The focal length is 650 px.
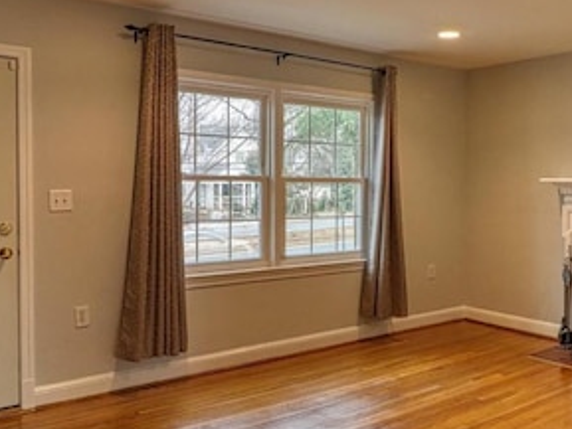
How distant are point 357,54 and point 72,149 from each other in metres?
2.28

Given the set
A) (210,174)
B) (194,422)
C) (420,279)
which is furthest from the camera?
(420,279)

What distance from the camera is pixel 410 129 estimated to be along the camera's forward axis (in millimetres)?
5415

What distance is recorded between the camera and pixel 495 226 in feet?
18.1

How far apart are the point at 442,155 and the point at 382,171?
84 centimetres

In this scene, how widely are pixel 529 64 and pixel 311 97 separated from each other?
1.88 meters

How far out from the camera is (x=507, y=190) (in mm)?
5390

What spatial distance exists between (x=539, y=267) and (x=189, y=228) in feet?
9.32

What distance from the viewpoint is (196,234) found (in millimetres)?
4478

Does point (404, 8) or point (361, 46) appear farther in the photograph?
point (361, 46)

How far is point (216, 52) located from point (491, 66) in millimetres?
2502

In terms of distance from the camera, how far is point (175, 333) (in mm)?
4205

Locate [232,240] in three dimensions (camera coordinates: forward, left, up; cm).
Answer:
(464, 35, -18)

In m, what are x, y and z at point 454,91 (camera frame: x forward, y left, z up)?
(5.68, -1.53, 1.12)

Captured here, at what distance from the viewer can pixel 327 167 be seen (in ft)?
16.7

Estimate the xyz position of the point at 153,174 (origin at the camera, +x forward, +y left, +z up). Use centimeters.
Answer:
(410, 78, 25)

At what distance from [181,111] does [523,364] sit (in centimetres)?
292

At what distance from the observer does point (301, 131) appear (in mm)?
4910

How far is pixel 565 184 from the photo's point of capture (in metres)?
4.77

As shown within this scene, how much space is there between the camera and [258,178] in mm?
4707

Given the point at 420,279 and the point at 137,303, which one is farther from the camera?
the point at 420,279

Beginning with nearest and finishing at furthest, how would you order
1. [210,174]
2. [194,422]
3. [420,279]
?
[194,422]
[210,174]
[420,279]

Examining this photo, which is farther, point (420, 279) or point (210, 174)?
point (420, 279)
